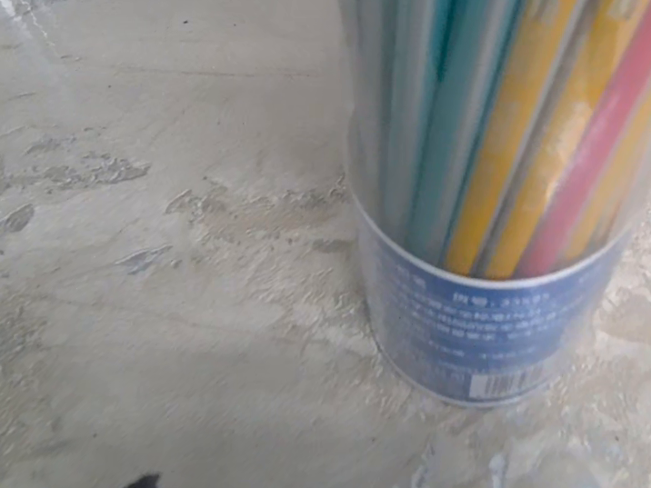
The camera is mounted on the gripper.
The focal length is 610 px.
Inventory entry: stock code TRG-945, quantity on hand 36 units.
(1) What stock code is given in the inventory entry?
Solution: The stock code in the entry is TRG-945.
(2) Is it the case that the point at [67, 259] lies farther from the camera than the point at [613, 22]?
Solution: Yes.
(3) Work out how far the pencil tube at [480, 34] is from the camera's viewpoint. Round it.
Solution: About 7 centimetres.
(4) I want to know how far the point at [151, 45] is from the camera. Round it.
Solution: About 26 centimetres.
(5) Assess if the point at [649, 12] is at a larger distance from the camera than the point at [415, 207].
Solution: No.
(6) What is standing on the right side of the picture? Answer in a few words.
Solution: A clear tube of pencils
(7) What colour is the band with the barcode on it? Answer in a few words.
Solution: Blue and white
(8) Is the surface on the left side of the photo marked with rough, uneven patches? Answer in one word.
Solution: Yes
